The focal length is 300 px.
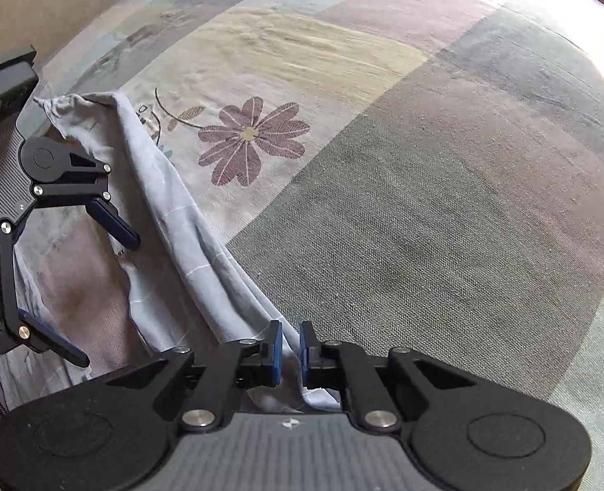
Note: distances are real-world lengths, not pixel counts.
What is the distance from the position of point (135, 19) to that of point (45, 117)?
31.8cm

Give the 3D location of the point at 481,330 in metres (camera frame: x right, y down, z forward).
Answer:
(0.110, 0.050, 0.160)

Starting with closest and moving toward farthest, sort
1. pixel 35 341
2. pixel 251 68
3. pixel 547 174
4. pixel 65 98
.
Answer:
pixel 35 341, pixel 547 174, pixel 251 68, pixel 65 98

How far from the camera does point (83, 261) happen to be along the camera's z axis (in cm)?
25.0

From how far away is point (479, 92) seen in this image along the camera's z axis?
22.5 cm

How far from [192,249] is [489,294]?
0.655ft

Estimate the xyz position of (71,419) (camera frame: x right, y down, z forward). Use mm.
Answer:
(-49, 36, 44)

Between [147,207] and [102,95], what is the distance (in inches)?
9.70

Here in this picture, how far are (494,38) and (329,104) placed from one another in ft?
0.797

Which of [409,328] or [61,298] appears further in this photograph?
[61,298]

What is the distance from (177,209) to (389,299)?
165 mm

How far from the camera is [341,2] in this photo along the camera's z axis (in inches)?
12.98

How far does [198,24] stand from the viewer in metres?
0.386

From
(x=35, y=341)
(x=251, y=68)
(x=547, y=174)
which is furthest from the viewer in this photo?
(x=251, y=68)

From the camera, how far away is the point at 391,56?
263mm

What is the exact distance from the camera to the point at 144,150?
0.839 feet

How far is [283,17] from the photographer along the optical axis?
0.335m

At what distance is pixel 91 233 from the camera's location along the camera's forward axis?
26.1cm

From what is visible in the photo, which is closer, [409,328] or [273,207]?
[409,328]

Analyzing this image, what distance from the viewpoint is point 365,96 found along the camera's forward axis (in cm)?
24.6

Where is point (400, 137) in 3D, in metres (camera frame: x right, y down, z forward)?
(0.076, -0.084, 0.221)

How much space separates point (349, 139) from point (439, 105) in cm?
8.8

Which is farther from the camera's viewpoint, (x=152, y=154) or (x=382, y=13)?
(x=382, y=13)
